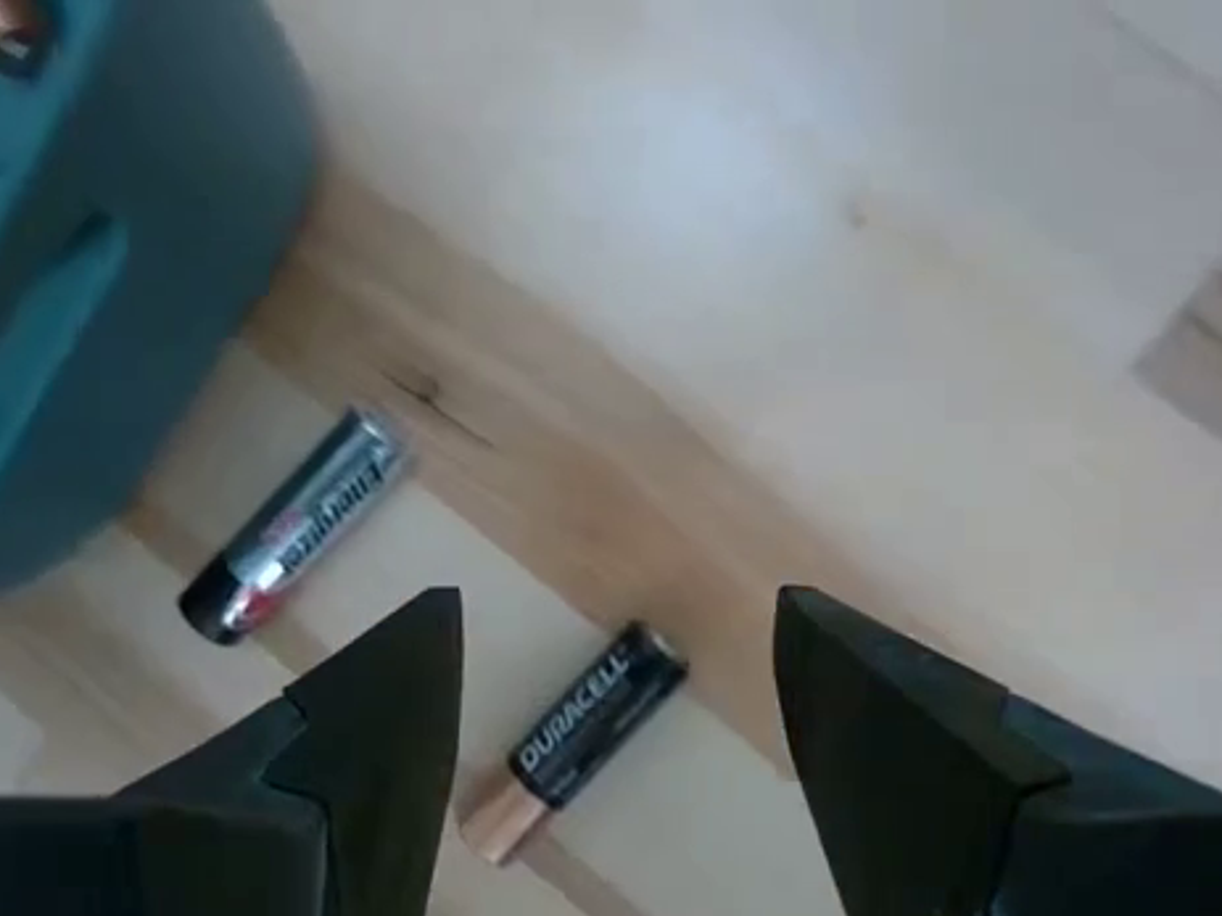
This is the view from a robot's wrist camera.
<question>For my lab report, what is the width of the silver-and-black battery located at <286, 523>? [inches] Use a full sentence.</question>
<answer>Edge to edge, the silver-and-black battery located at <286, 523> spans 0.6 in.</answer>
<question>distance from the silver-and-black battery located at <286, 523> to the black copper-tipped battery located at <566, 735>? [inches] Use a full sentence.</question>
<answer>The black copper-tipped battery located at <566, 735> lies at a distance from the silver-and-black battery located at <286, 523> of about 2.5 in.</answer>
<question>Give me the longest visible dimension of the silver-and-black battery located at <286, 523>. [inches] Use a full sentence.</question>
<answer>At its longest, the silver-and-black battery located at <286, 523> measures roughly 2.0 in.</answer>
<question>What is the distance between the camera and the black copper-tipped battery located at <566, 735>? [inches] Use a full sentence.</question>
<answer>From where the picture was taken, the black copper-tipped battery located at <566, 735> is about 5.8 in away.</answer>
